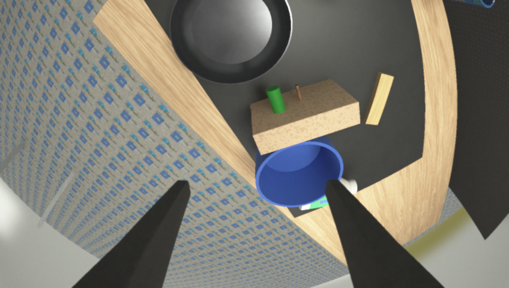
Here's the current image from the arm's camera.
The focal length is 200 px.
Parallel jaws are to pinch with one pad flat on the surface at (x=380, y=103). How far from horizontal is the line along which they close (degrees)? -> 90 degrees
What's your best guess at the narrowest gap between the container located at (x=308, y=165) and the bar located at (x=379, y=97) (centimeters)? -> 8 centimeters
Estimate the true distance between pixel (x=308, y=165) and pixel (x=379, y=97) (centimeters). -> 17 centimeters
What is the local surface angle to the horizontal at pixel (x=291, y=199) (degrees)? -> 88 degrees
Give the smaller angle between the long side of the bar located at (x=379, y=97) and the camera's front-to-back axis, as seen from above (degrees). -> 8 degrees
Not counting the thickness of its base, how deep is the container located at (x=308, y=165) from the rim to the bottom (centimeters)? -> 7 centimeters
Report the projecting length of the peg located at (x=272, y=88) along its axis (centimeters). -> 3 centimeters
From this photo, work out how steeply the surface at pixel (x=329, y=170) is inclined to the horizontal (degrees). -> 86 degrees
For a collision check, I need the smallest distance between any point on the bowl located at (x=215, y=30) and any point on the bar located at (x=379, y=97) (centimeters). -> 16 centimeters
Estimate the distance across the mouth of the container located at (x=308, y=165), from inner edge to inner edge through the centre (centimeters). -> 12 centimeters
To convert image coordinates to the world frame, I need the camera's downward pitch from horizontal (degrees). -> 55 degrees
